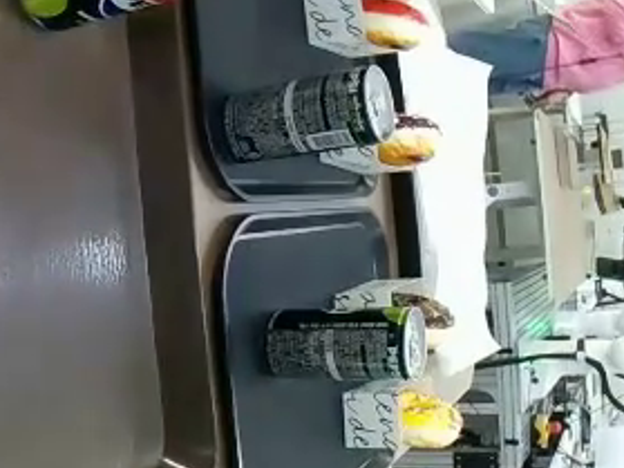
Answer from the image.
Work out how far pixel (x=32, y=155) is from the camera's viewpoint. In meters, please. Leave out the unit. 0.390
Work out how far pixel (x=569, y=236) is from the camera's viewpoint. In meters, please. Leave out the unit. 2.732
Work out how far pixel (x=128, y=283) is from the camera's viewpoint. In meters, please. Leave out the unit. 0.456
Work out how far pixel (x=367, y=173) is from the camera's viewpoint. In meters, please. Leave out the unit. 0.814
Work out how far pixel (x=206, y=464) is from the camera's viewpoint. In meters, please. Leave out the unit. 0.473
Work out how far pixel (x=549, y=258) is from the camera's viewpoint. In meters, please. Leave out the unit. 2.558
